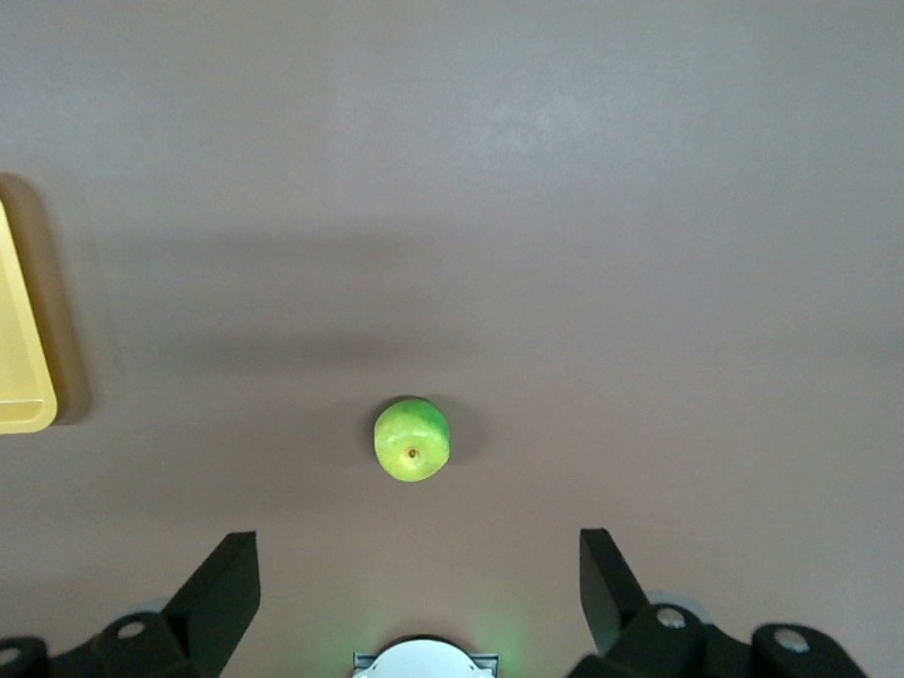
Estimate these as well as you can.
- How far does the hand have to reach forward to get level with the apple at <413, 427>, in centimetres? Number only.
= 36.8
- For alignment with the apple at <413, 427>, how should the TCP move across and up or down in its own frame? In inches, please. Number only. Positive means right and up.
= -1.1, -2.7
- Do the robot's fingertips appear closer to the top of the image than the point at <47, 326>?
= no
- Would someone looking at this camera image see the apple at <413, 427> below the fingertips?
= no
